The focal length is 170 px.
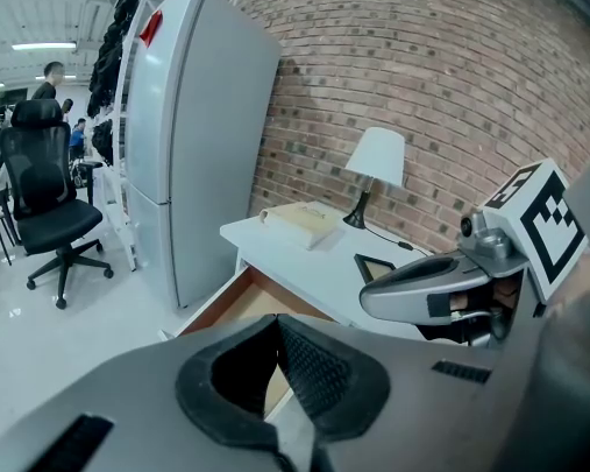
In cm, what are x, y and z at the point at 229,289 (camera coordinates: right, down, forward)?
(-18.0, 15.2, 46.0)

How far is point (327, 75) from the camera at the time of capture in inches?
26.50

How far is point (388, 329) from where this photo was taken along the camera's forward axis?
26.7 centimetres

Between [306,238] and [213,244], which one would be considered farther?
[213,244]

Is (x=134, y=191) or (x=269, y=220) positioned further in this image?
(x=134, y=191)

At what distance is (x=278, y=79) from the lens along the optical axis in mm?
775

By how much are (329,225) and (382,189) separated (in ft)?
1.357

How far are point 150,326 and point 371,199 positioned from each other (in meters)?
1.294

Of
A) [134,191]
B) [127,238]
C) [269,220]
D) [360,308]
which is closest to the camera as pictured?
[360,308]

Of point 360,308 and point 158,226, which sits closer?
point 360,308

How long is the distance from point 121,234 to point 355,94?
166.1 cm

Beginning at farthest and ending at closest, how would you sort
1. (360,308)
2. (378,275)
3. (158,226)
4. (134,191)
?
(134,191) > (158,226) > (378,275) > (360,308)

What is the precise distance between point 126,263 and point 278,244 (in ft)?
4.310

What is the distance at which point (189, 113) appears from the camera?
1.543 feet

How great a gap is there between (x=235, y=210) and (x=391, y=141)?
0.803 m

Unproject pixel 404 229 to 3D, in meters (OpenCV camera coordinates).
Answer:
(0.493, -0.030, 0.743)

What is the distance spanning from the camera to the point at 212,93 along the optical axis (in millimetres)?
502

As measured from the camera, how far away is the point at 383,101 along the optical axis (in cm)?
62.1

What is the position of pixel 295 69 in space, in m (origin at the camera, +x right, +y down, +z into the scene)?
(0.027, -0.876, 0.720)

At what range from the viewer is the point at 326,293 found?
30.9 centimetres

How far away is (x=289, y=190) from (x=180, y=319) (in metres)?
0.955

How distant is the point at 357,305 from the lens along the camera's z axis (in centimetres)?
29.9

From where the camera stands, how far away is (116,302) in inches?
27.44
